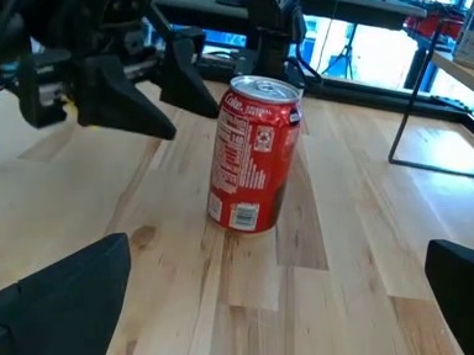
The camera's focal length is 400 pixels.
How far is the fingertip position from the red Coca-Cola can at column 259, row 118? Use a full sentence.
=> The gap between the jaw tips and the red Coca-Cola can at column 259, row 118 is about 7.6 inches.
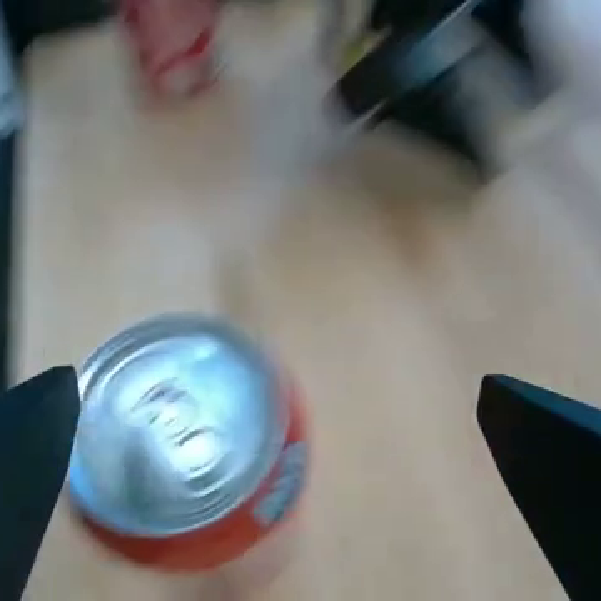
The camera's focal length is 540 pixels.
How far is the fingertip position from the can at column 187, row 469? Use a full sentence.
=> The gap between the jaw tips and the can at column 187, row 469 is about 1.2 inches.
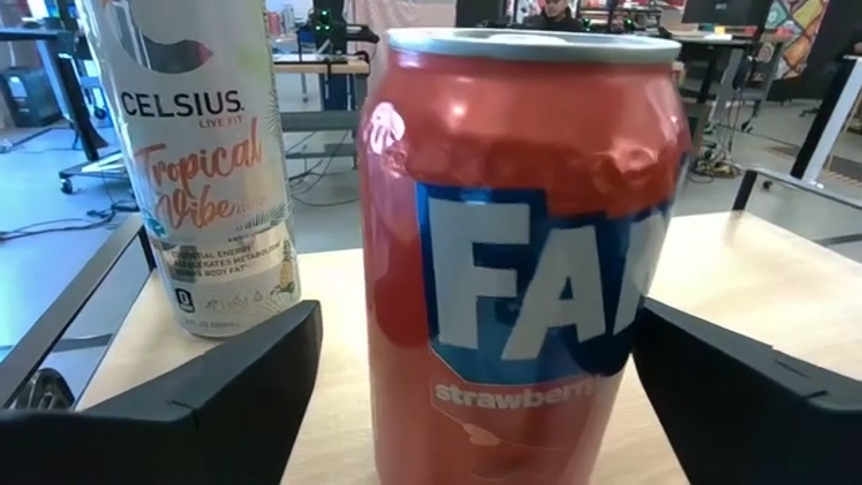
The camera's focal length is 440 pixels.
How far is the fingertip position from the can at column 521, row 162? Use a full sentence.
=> The gap between the jaw tips and the can at column 521, row 162 is about 2.3 inches.
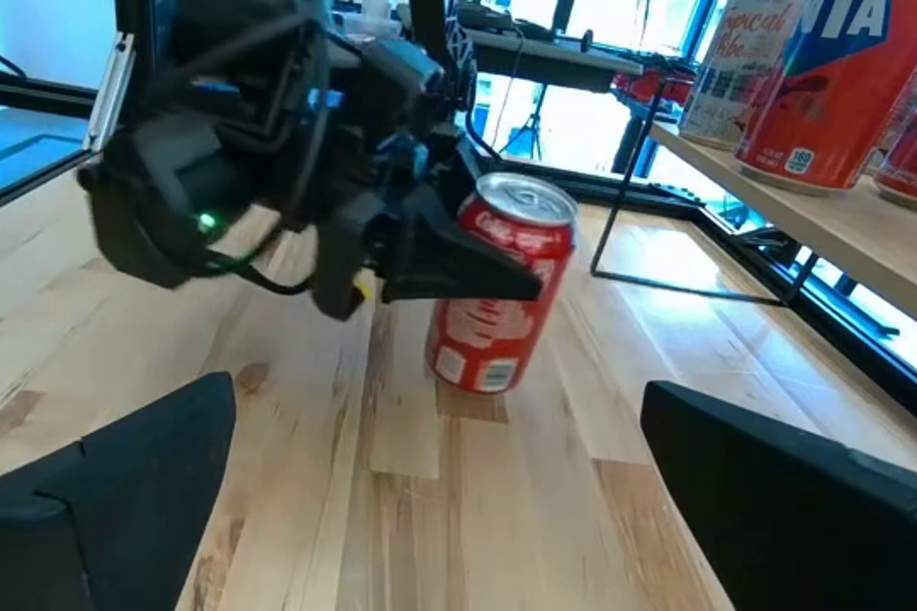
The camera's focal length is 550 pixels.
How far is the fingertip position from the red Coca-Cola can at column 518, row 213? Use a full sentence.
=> The gap between the jaw tips and the red Coca-Cola can at column 518, row 213 is about 7.6 inches.
